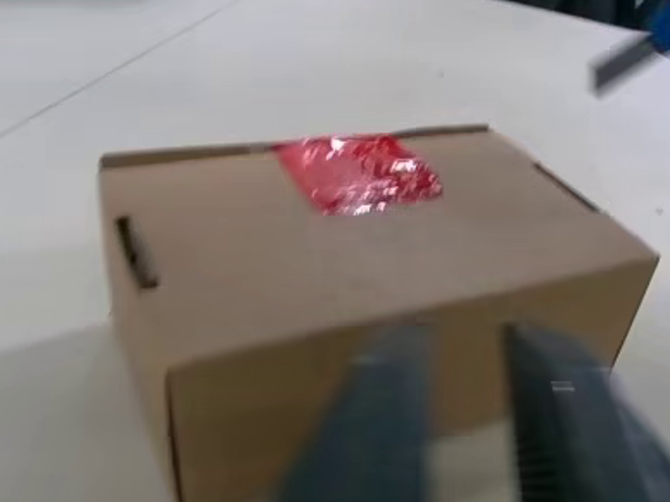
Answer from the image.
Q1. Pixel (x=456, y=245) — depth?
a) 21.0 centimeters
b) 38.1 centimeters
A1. a

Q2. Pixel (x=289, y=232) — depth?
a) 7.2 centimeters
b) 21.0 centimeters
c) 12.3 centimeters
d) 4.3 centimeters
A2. b

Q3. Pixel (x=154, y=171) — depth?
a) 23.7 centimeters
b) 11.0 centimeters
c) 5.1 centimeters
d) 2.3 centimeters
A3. a

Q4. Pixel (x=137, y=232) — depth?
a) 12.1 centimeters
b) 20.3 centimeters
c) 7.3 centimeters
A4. b

